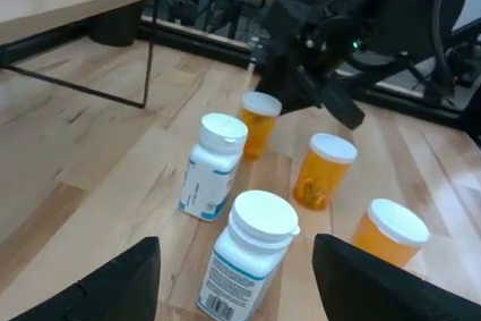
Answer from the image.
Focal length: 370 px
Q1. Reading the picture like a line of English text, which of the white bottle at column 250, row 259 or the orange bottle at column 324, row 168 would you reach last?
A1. The orange bottle.

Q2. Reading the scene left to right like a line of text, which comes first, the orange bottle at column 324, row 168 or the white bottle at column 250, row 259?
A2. The white bottle.

